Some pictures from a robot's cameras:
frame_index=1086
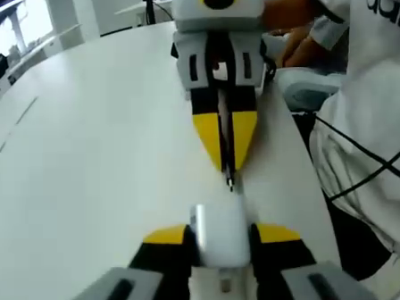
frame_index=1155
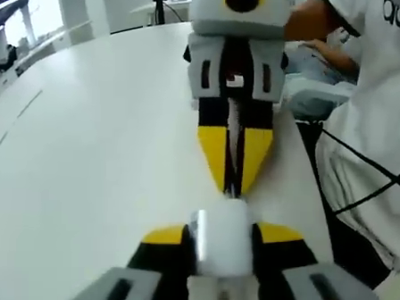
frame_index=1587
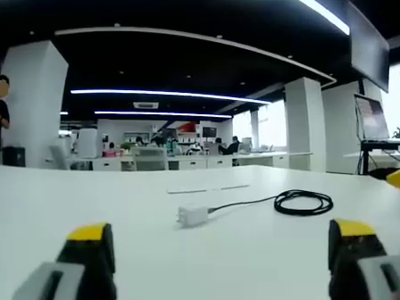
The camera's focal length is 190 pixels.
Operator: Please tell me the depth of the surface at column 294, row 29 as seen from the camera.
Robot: 2.408 m
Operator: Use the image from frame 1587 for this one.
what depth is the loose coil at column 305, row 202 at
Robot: 0.406 m
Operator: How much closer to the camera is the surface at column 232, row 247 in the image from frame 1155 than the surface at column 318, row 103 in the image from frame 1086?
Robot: 0.338 m
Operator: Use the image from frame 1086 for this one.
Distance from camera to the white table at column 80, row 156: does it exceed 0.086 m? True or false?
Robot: true
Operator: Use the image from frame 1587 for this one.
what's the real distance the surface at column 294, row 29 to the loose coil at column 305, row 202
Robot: 3.242 m
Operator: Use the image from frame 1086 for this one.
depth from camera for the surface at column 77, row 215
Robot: 0.150 m
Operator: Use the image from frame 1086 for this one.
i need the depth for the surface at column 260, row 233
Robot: 0.094 m
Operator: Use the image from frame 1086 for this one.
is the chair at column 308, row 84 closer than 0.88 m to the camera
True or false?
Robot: true
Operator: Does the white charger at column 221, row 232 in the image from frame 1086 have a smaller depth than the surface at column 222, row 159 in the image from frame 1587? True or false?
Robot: true
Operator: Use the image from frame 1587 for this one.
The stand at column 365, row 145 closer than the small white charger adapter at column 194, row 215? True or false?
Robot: false
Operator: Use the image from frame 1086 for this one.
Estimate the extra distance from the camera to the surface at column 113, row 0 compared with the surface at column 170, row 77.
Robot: 2.916 m
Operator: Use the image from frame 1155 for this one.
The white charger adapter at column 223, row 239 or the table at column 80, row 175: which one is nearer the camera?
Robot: the white charger adapter
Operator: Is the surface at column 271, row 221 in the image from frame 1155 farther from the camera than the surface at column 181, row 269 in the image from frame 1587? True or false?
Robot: false
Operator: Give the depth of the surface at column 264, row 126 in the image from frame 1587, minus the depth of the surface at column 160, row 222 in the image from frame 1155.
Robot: 5.931 m
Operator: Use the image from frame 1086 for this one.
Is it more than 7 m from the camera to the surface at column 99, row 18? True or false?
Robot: false
